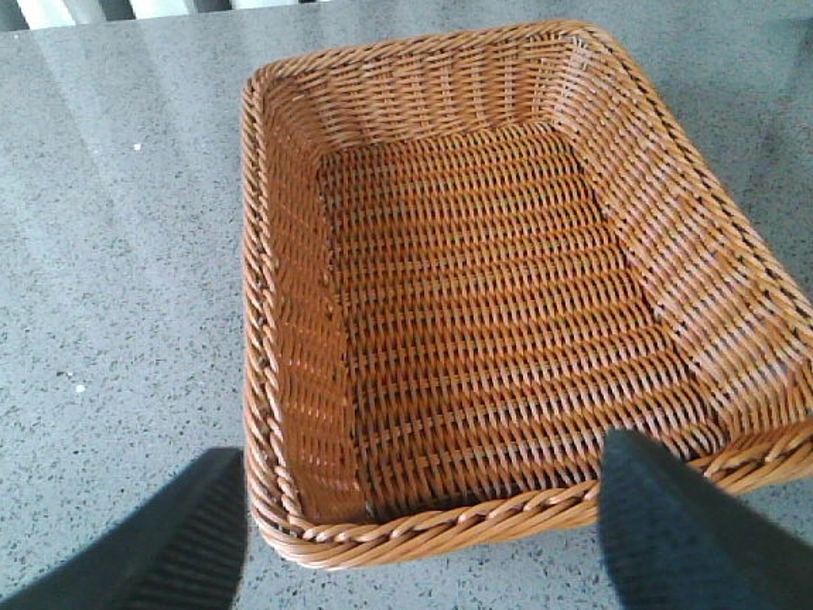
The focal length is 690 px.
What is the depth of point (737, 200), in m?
0.45
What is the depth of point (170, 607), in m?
0.09
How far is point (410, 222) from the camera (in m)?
0.42
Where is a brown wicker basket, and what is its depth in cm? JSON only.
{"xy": [501, 265], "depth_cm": 39.8}
